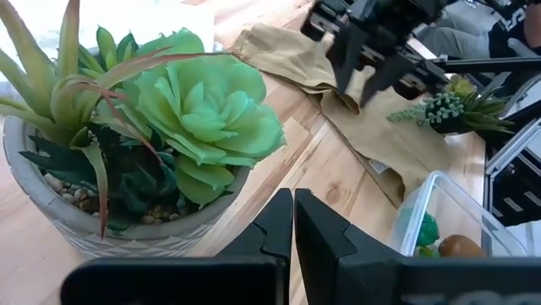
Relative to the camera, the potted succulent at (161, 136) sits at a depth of 0.126 metres.
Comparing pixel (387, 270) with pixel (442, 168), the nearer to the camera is pixel (387, 270).
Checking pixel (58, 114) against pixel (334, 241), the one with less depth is pixel (334, 241).
